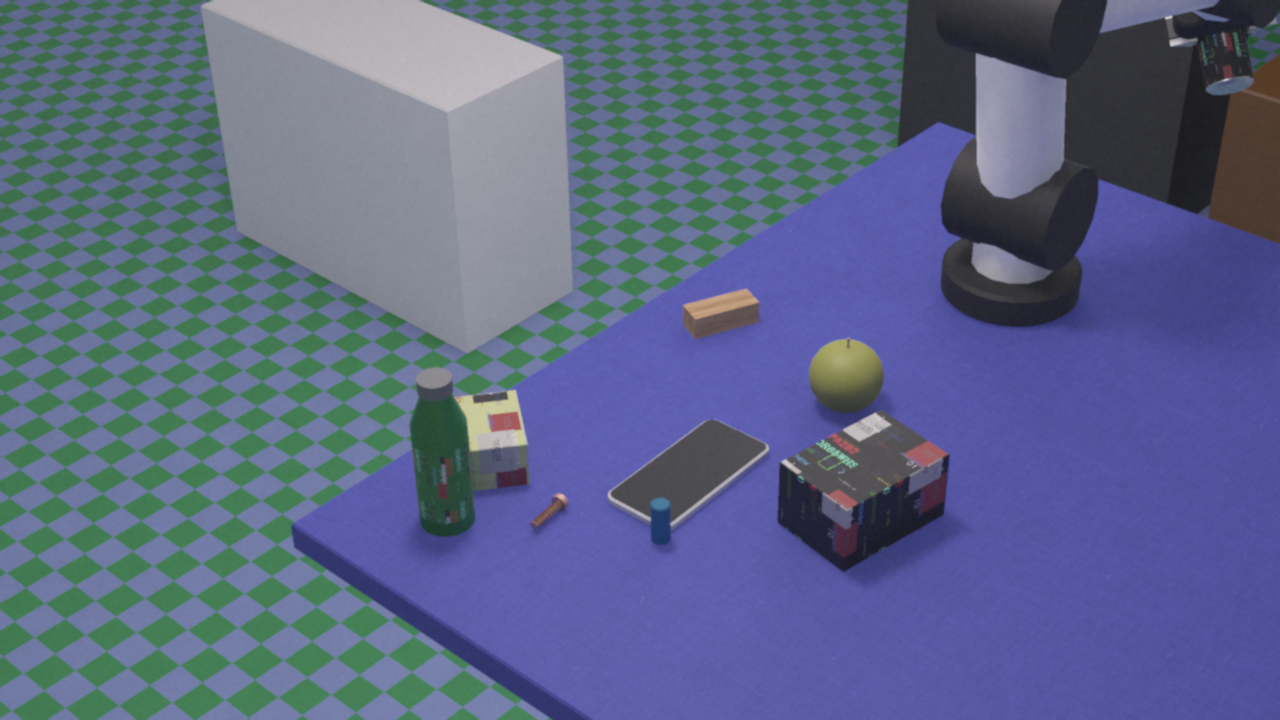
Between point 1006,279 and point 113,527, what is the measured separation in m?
1.62

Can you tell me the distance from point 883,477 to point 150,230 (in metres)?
2.43

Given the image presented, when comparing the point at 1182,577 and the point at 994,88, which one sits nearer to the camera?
the point at 1182,577

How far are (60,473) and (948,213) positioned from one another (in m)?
1.74

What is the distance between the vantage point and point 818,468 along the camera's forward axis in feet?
5.08

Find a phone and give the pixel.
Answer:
(690,472)

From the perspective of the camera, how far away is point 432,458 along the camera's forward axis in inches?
60.59

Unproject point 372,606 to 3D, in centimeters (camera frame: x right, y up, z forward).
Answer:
(-39.6, -36.5, 272.3)

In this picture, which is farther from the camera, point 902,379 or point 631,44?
point 631,44

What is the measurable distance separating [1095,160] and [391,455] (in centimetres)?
149.0

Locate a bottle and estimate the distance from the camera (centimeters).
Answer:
(441, 457), 153.8 centimeters

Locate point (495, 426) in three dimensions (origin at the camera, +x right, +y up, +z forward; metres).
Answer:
(-0.129, -0.059, 1.640)

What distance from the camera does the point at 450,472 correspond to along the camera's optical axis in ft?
5.08

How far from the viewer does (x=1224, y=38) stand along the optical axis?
2.08 metres

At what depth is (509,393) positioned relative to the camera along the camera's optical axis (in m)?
1.68

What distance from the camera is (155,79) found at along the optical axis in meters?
4.20

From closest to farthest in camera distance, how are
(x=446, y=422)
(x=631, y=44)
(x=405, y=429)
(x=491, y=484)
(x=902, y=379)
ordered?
(x=446, y=422), (x=491, y=484), (x=902, y=379), (x=405, y=429), (x=631, y=44)

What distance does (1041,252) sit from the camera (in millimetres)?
1782

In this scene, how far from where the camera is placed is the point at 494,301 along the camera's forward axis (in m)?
3.26
